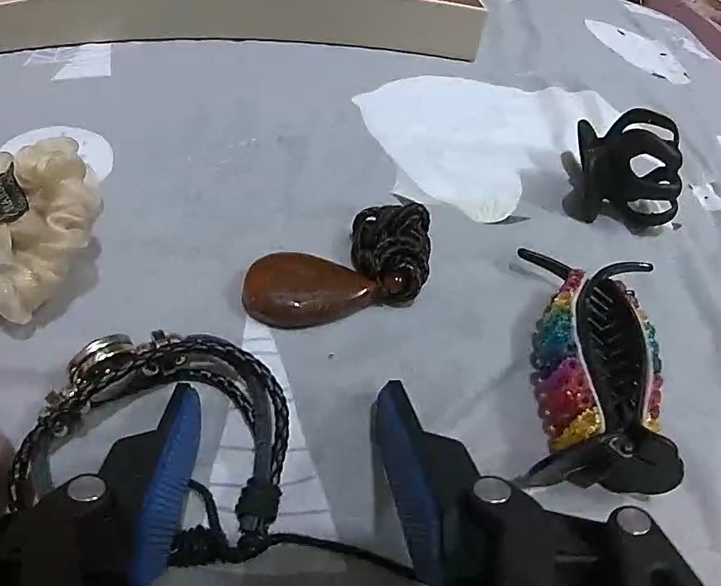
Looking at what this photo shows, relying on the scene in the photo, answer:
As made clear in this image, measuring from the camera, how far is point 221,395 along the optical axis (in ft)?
0.410

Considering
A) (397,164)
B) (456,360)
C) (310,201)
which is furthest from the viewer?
(397,164)

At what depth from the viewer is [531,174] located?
0.675 ft

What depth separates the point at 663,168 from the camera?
18.1 cm

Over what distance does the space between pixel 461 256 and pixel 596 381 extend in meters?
0.065

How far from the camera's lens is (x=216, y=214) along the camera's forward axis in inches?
6.48

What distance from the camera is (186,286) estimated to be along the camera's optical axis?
0.144m

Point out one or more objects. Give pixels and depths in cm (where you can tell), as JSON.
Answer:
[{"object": "cream tray", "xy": [221, 29], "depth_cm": 24.0}, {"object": "braided leather bracelet", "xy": [261, 406]}, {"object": "counter", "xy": [285, 149], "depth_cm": 19.1}]

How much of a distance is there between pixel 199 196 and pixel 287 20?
0.136 m

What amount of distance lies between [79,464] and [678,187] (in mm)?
235

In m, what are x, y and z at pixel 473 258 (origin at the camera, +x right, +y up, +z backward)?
(0.039, 0.012, -0.169)

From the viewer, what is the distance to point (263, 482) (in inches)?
4.24

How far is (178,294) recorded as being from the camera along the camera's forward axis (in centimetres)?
14.3

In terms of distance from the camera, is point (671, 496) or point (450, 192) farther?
point (450, 192)

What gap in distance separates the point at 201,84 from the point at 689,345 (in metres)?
0.242

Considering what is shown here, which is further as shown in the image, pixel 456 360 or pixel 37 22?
pixel 37 22

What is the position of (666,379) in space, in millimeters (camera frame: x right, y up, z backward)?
(108, -30, -148)

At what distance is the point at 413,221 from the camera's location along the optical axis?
0.156 metres
